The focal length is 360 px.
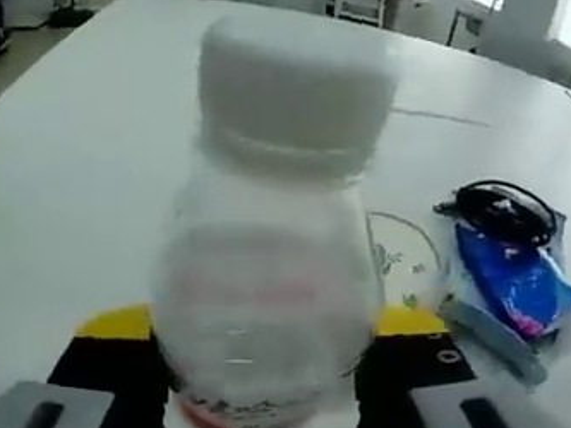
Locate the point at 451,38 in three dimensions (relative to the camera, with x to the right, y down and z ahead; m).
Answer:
(1.568, -1.535, 2.787)

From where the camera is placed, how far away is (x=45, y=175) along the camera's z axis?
249mm

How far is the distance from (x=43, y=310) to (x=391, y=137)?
395 mm

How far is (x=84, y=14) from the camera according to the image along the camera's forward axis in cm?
269.4

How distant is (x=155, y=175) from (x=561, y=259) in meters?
0.40

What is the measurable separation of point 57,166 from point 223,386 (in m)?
0.26

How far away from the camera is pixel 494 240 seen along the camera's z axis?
0.27m

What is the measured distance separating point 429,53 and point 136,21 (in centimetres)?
74.9

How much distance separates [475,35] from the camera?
2.66 meters

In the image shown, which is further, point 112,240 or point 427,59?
point 427,59

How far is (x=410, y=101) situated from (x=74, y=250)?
506 millimetres

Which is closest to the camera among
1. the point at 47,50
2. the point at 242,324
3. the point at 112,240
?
the point at 242,324

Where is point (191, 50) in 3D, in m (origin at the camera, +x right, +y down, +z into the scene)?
(-0.148, -0.254, 0.513)

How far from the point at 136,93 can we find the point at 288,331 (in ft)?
1.26

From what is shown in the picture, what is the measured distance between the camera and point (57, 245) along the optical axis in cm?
20.7

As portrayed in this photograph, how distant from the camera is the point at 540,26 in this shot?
208.8cm

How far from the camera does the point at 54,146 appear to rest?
0.905 feet

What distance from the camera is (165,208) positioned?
25.9 centimetres

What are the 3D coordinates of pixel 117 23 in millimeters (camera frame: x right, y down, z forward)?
(-323, -355, 566)

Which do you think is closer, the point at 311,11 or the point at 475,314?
the point at 475,314

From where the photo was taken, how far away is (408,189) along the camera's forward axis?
345 millimetres

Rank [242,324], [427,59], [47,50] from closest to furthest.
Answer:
[242,324], [427,59], [47,50]

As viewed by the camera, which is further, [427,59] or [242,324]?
[427,59]
